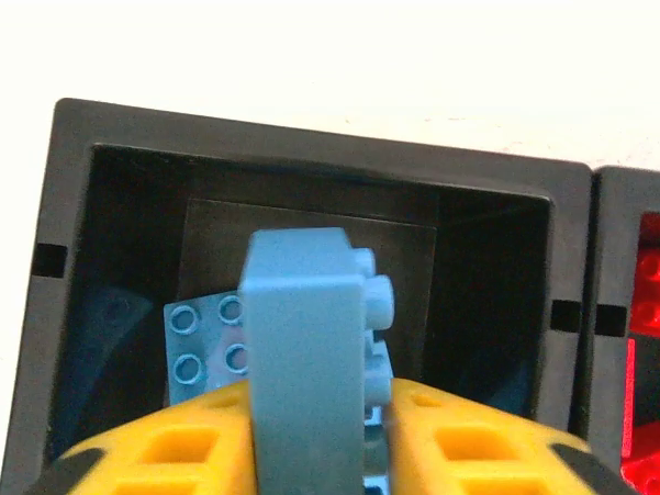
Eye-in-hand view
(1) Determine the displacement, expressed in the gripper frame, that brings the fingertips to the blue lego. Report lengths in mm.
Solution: Left: 3 mm, up: 30 mm, back: 15 mm
